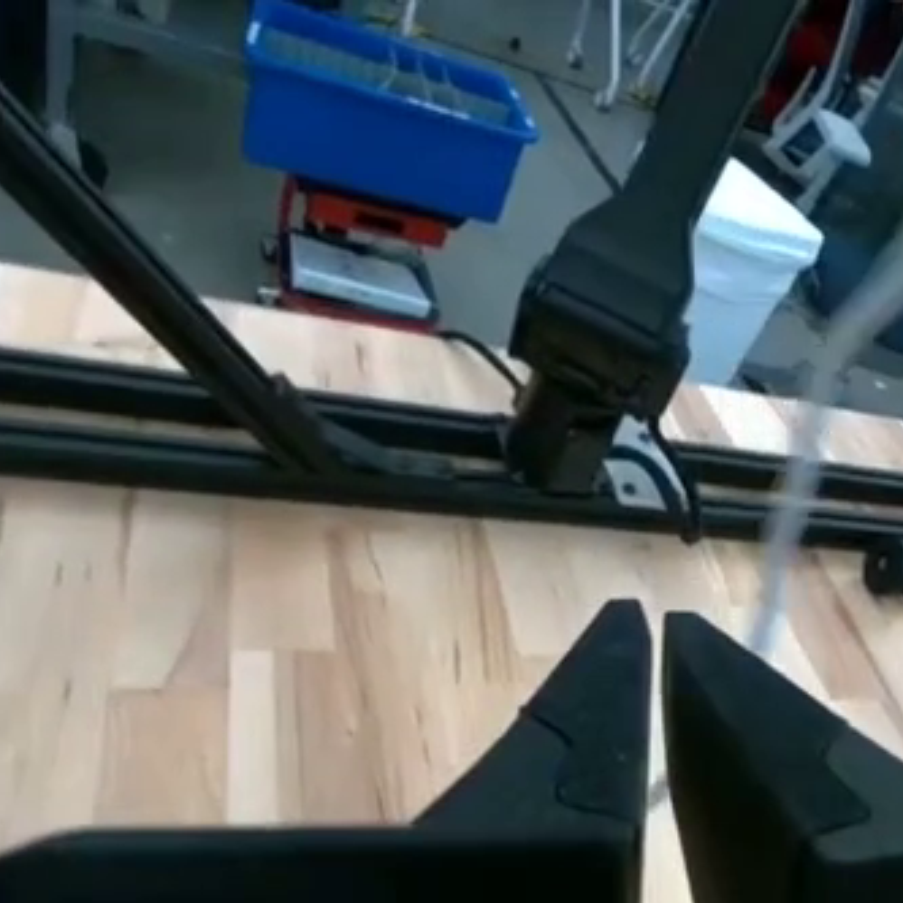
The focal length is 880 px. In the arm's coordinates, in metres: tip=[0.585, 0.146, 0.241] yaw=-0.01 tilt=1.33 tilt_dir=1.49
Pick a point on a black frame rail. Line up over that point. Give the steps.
Black frame rail: pixel (380, 432)
Spot straight below the gripper: below the picture
Offset right in the picture ≈ -0.064 m
Offset up in the picture ≈ 0.342 m
Picture right, in the arm's axes = (cos(yaw), sin(yaw)) = (cos(-0.01), sin(-0.01)) = (1.000, -0.010)
Picture up, in the arm's axes = (-sin(yaw), cos(yaw)) = (0.010, 1.000)
Move = offset right · picture right + offset up · picture up = -0.064 · (1.000, -0.010) + 0.342 · (0.010, 1.000) = (-0.061, 0.343) m
Goal = tip + move = (0.585, 0.146) + (-0.061, 0.343) = (0.524, 0.489) m
Distance to move = √((-0.061)² + 0.343²) = 0.348 m
Lined up before moving (within 0.02 m)? 0.348 ≥ 0.02, so no
